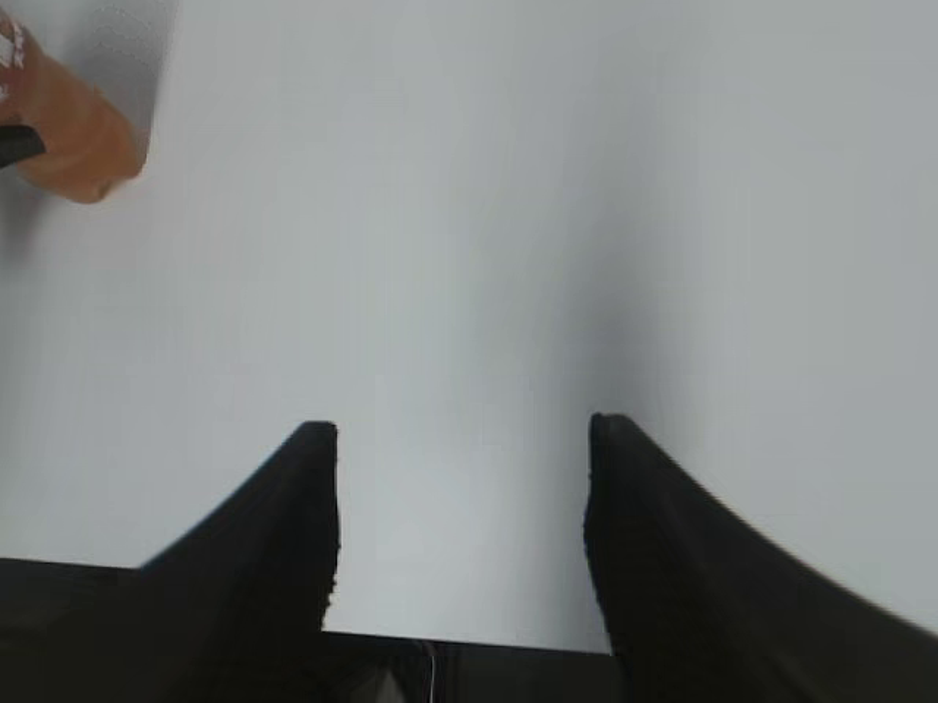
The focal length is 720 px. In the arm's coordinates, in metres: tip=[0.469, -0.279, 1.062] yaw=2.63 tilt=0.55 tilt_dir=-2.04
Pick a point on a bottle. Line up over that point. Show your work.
Bottle: pixel (82, 142)
Where the gripper would land: (468, 431)
Offset right in the picture ≈ -0.198 m
Offset up in the picture ≈ 0.150 m
Picture right, in the arm's axes = (cos(yaw), sin(yaw)) = (cos(2.63), sin(2.63)) = (-0.872, 0.490)
Picture up, in the arm's axes = (-sin(yaw), cos(yaw)) = (-0.490, -0.872)
Move = offset right × picture right + offset up × picture up = -0.198 × (-0.872, 0.490) + 0.150 × (-0.490, -0.872) = (0.099, -0.228) m
New position = tip + move = (0.469, -0.279) + (0.099, -0.228) = (0.568, -0.507) m
Distance to move = √(0.099² + (-0.228)²) = 0.249 m
Lined up before the move (within 0.02 m)? 0.249 ≥ 0.02, so no
